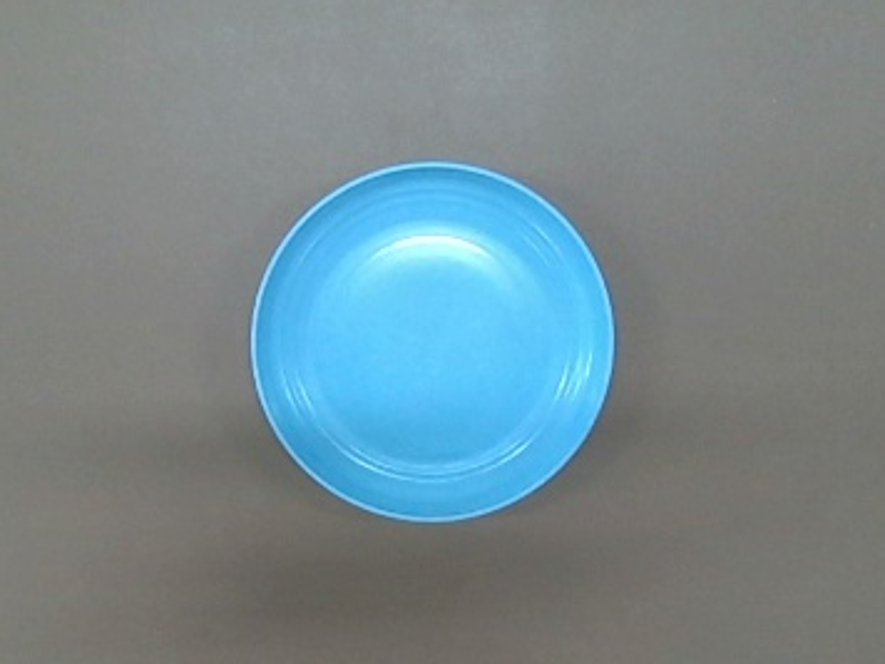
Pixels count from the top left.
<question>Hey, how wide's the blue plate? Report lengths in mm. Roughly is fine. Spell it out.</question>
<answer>One hundred ninety-seven millimetres.</answer>
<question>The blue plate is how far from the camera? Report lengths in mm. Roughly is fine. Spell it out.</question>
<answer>Five hundred forty-two millimetres.</answer>
